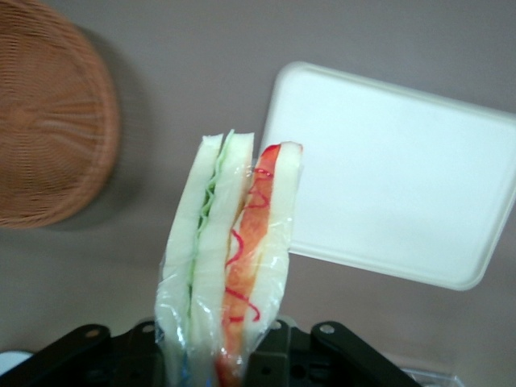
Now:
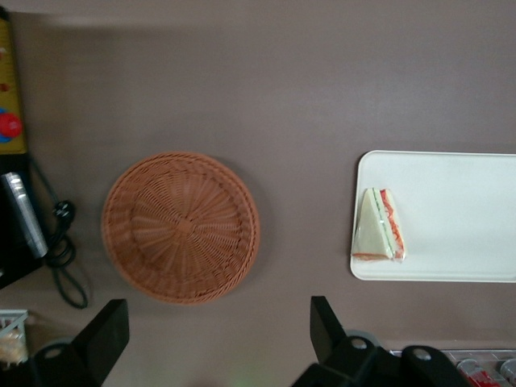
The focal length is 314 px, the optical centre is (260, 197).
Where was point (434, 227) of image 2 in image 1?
[368, 193]
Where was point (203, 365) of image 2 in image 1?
[33, 320]
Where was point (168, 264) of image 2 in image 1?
out of view
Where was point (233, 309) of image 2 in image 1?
[81, 251]
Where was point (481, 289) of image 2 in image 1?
[415, 290]
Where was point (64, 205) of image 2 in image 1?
out of view
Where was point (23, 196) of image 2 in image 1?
out of view
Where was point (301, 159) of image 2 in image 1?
[200, 57]
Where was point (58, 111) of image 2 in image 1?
out of view
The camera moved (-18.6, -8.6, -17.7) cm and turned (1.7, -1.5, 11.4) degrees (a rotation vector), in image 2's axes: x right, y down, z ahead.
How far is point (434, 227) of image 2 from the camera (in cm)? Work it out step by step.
In image 1: (368, 193)
Lens distortion: small
Corrected for the turn = (368, 193) rotated by (-1.7, 1.5, -11.4) degrees = (375, 180)
Parallax in x = 375 − 434 = -59 px
Pixels from centre = 375 − 260 = 115 px
Depth = (focal length × move right − pixels from centre × move ahead) / parallax = (314 × (-18.6) − 115 × (-17.7)) / (-59) = (-5840.4 − (-2035.5)) / (-59) = -3804.9 / (-59) = 64.5 cm
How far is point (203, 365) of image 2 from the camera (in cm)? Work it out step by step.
In image 1: (33, 320)
Lens distortion: small
Corrected for the turn = (33, 320) rotated by (-1.7, 1.5, -11.4) degrees = (72, 370)
Parallax in x = 72 − 203 = -131 px
Pixels from centre = 72 − 260 = -188 px
Depth = (focal length × move right − pixels from centre × move ahead) / parallax = (314 × (-18.6) − (-188) × (-17.7)) / (-131) = (-5840.4 − 3327.6) / (-131) = -9168 / (-131) = 70.0 cm
